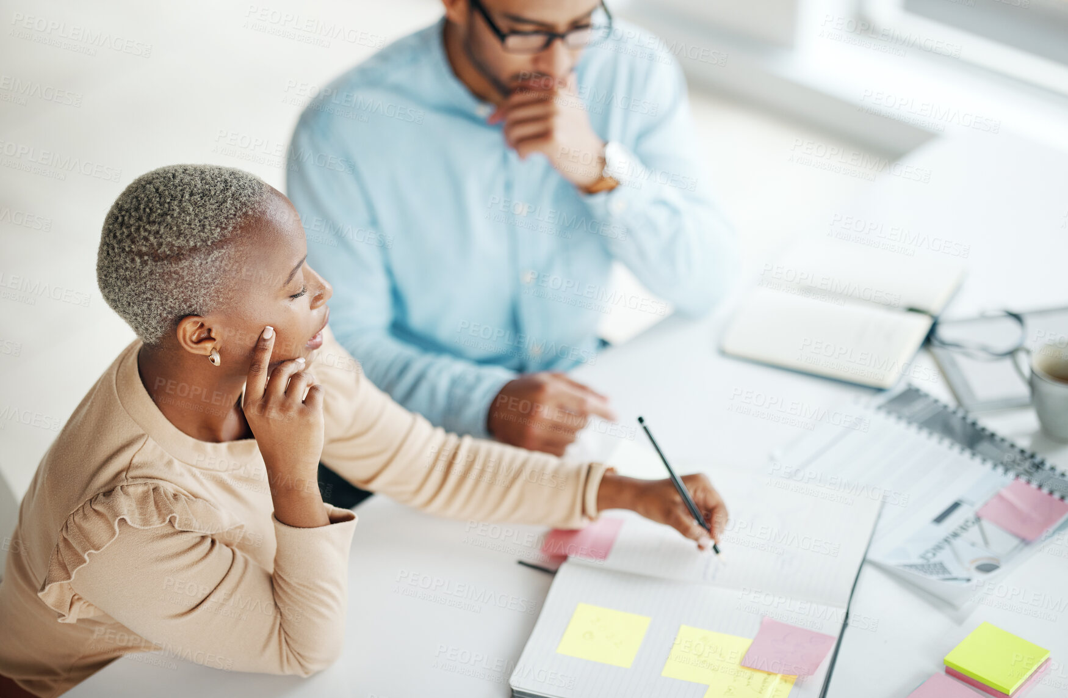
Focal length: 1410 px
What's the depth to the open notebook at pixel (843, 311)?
I'd estimate 1320 mm.
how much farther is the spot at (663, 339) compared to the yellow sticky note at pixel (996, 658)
by 306 mm
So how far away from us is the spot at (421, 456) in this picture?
The depth is 1165 mm.
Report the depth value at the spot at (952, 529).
Its depth is about 1125 mm.
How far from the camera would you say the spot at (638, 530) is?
1141 mm or so.
